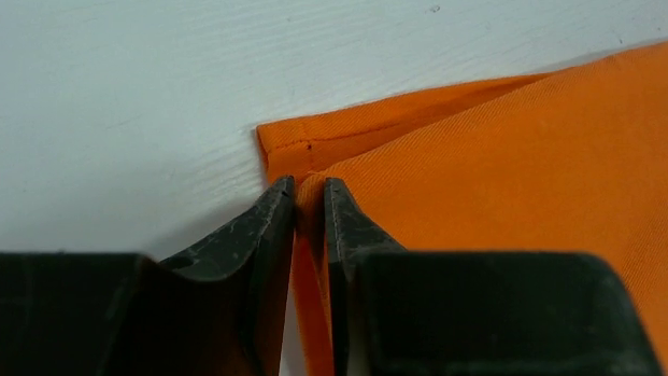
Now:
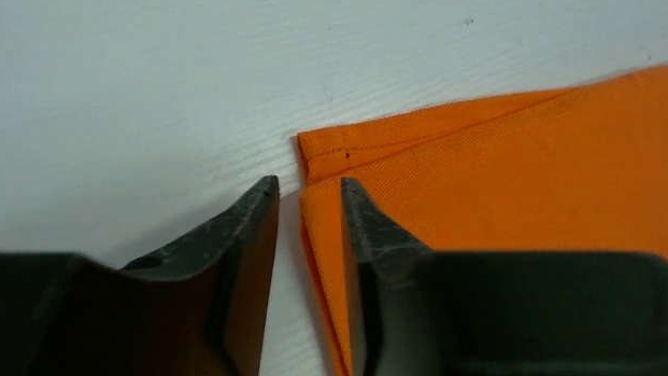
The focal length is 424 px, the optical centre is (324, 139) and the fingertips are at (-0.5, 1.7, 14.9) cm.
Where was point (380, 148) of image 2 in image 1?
[344, 138]
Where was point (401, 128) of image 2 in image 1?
[366, 118]
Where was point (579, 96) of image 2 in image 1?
[566, 77]
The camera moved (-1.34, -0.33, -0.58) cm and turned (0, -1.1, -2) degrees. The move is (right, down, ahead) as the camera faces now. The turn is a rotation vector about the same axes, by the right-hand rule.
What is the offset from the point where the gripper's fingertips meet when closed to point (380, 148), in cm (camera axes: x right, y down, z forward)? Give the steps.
Same point in image 1: (344, 138)
Lens distortion: small
With the camera's turn undone = (344, 138) rotated by (0, 1.1, 2) degrees = (352, 139)
Parallax in x = 352 - 380 = -28 px
Pixels from centre = 352 - 324 = 28 px
Depth = (focal length × move right - pixels from centre × move ahead) / parallax = (424 × (-1.34) - 28 × (-0.58)) / (-28) = (-568.16 - (-16.24)) / (-28) = -551.92 / (-28) = 19.7 cm
Right of the camera = (x - centre x) × depth / focal length = (380 - 324) × 19.7 / 424 = 2.6 cm
Down from the camera = (y - centre y) × depth / focal length = (148 - 139) × 19.7 / 424 = 0.4 cm
Offset = (right, down, depth) - fingertips = (2.6, 0.4, 19.7) - (-0.5, 1.7, 14.9) = (3.1, -1.3, 4.8) cm
Would the fingertips close on that exact spot? no
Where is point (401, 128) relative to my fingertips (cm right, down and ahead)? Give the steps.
Same point in image 1: (366, 118)
Lens distortion: small
With the camera's turn undone = (366, 118) rotated by (0, 1.1, 2) degrees = (375, 120)
Parallax in x = 375 - 401 = -26 px
Pixels from centre = 375 - 324 = 51 px
Depth = (focal length × move right - pixels from centre × move ahead) / parallax = (424 × (-1.34) - 51 × (-0.58)) / (-26) = (-568.16 - (-29.58)) / (-26) = -538.58 / (-26) = 20.7 cm
Right of the camera = (x - centre x) × depth / focal length = (401 - 324) × 20.7 / 424 = 3.8 cm
Down from the camera = (y - centre y) × depth / focal length = (128 - 139) × 20.7 / 424 = -0.5 cm
Offset = (right, down, depth) - fingertips = (3.8, -0.5, 20.7) - (-0.5, 1.7, 14.9) = (4.3, -2.2, 5.8) cm
Would the fingertips close on that exact spot? no
